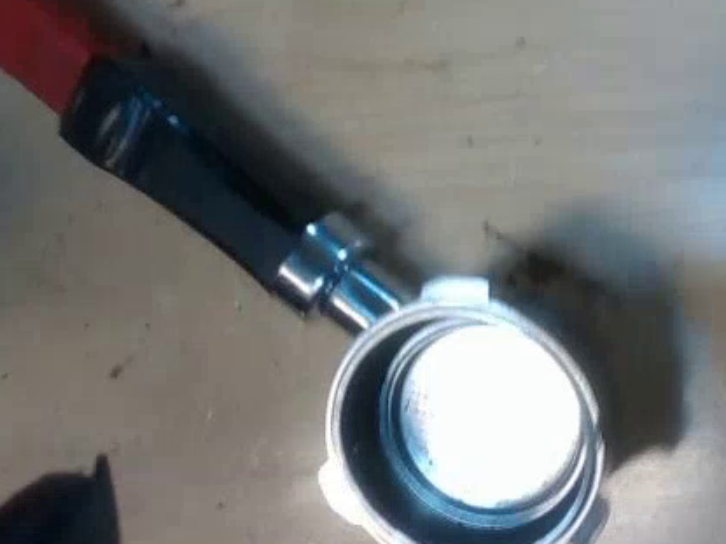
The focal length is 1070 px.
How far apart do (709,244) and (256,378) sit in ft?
0.41

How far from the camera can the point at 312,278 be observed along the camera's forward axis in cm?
24.6

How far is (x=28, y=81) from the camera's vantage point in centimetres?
28.2

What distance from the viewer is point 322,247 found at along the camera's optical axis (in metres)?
0.25

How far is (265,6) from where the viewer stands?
0.27 meters

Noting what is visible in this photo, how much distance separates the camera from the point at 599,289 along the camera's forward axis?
9.32 inches

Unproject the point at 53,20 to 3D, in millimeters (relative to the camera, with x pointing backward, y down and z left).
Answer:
(-275, -62, 76)

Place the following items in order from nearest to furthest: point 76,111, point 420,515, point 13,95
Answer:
point 420,515 < point 76,111 < point 13,95

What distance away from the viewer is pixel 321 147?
269mm

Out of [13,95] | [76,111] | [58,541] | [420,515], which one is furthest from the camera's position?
[13,95]

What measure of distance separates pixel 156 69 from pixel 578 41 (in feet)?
0.35

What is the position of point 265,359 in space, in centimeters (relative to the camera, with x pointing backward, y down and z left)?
(-28.4, 2.3, 2.6)

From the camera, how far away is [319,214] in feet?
0.89

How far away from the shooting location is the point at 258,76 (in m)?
0.28

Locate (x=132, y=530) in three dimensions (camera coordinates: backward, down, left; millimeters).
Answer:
(-314, 75, 66)

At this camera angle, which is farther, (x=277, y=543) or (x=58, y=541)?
(x=277, y=543)

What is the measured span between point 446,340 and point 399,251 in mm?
39

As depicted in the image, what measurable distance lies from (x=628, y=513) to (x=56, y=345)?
0.569 feet

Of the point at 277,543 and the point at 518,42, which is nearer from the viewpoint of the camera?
the point at 518,42

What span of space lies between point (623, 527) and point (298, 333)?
9.6cm

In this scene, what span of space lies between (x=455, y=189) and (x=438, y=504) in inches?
2.89

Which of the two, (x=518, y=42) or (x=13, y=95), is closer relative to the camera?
(x=518, y=42)

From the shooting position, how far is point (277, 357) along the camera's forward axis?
0.28m
